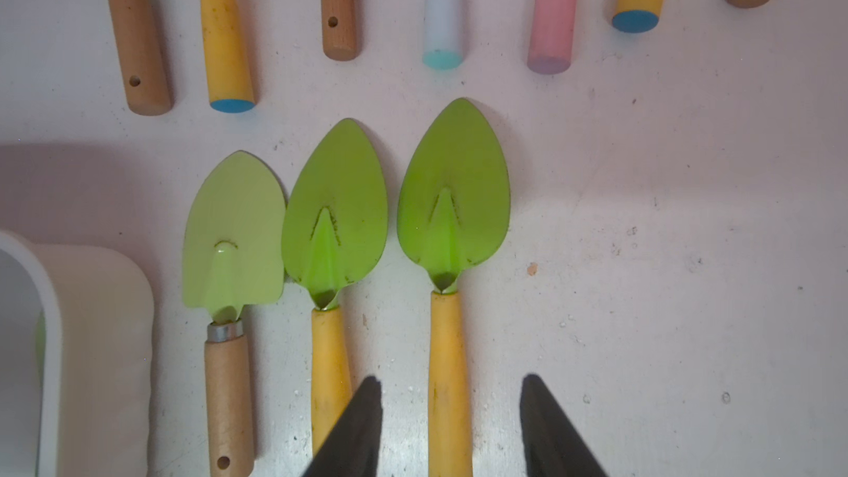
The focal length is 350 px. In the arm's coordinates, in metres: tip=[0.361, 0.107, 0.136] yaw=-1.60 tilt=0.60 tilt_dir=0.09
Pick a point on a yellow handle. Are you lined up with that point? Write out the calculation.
Yellow handle: at (448, 385)
Going straight down, the gripper lands at: (465, 317)
Offset right in the image ~ -0.009 m
Offset up in the image ~ -0.032 m
Image right, in the arm's axes = (cos(yaw), sin(yaw)) = (cos(-1.60), sin(-1.60)) = (-0.029, -1.000)
Image up, in the arm's axes = (-sin(yaw), cos(yaw)) = (1.000, -0.029)
Move = offset right * image right + offset up * image up = -0.009 * (-0.029, -1.000) + (-0.032) * (1.000, -0.029) = (-0.032, 0.010) m
Goal = tip + move = (0.361, 0.107) + (-0.032, 0.010) = (0.329, 0.117) m
Length of the move = sqrt((-0.032)**2 + 0.010**2) = 0.034 m
Lined up (within 0.02 m)? 0.034 >= 0.02, so no
